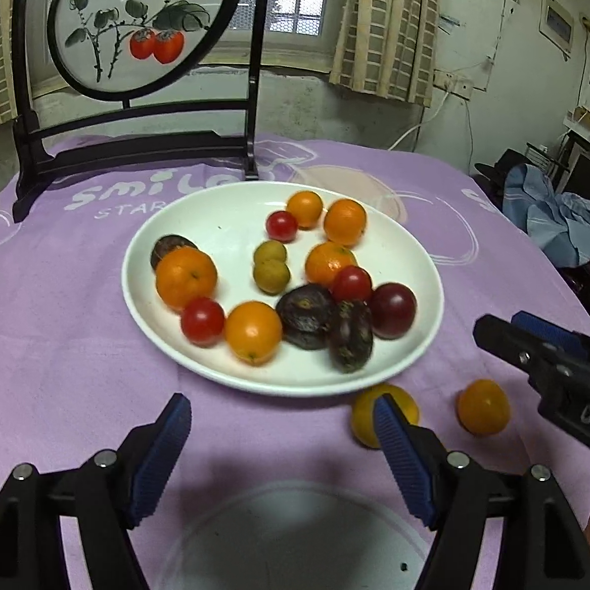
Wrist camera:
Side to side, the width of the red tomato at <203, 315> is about 0.027 m.
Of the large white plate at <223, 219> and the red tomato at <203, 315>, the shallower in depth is the red tomato.
